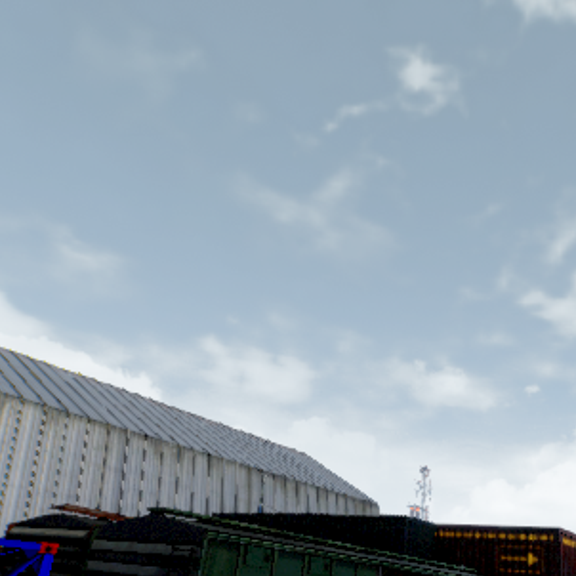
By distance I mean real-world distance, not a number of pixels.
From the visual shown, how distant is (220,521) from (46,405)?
29924mm

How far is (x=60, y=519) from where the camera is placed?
43.3 ft

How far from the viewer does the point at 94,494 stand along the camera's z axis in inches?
1509

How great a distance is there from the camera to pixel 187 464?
147ft

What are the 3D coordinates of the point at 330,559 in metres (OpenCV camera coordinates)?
(0.92, 5.60, 11.95)

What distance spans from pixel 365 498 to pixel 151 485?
2676 cm

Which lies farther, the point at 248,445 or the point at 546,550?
the point at 248,445

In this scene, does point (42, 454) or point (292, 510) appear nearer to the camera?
point (42, 454)

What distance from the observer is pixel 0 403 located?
1445 inches

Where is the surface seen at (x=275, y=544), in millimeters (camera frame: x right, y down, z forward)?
(-173, 4753, 10876)

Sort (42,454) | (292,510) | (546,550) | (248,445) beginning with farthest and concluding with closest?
(248,445)
(292,510)
(42,454)
(546,550)

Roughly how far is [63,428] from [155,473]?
7.11 meters

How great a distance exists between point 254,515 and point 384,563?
730 inches

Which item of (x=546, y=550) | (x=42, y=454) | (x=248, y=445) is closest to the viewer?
(x=546, y=550)

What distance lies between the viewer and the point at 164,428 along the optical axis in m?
48.3

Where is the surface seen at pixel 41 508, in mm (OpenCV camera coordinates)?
(-13709, 12790, 35609)

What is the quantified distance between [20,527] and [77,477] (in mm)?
25657

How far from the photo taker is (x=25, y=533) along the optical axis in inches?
539

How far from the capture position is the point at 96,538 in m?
11.9

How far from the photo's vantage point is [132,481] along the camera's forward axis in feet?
134

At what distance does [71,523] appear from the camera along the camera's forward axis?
12.9m

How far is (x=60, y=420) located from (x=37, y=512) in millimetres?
5666
